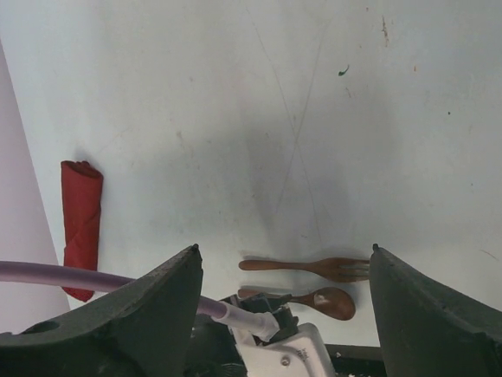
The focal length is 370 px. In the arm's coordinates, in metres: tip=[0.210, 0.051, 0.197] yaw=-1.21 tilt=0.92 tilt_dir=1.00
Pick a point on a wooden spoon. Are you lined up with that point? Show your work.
Wooden spoon: pixel (327, 299)
Spot straight below the gripper: (432, 193)
Offset right in the picture ≈ -0.086 m
Offset up in the picture ≈ -0.110 m
Picture right, in the arm's axes = (cos(yaw), sin(yaw)) = (cos(-1.21), sin(-1.21)) = (0.353, -0.936)
Picture up, in the arm's axes = (-sin(yaw), cos(yaw)) = (0.936, 0.353)
Move = offset right × picture right + offset up × picture up = -0.086 × (0.353, -0.936) + (-0.110) × (0.936, 0.353) = (-0.133, 0.042) m
Target = tip + move = (0.210, 0.051) + (-0.133, 0.042) = (0.077, 0.093) m
Length of the move = √((-0.133)² + 0.042²) = 0.139 m
Lined up (within 0.02 m)? 0.139 ≥ 0.02, so no
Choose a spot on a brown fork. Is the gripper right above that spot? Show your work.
Brown fork: pixel (343, 270)
Spot straight below the gripper: (432, 193)
Offset right in the picture ≈ -0.074 m
Offset up in the picture ≈ -0.080 m
Picture right, in the arm's axes = (cos(yaw), sin(yaw)) = (cos(-1.21), sin(-1.21)) = (0.353, -0.936)
Picture up, in the arm's axes = (-sin(yaw), cos(yaw)) = (0.936, 0.353)
Move = offset right × picture right + offset up × picture up = -0.074 × (0.353, -0.936) + (-0.080) × (0.936, 0.353) = (-0.101, 0.041) m
Target = tip + move = (0.210, 0.051) + (-0.101, 0.041) = (0.109, 0.092) m
Length of the move = √((-0.101)² + 0.041²) = 0.109 m
Lined up (within 0.02 m)? 0.109 ≥ 0.02, so no
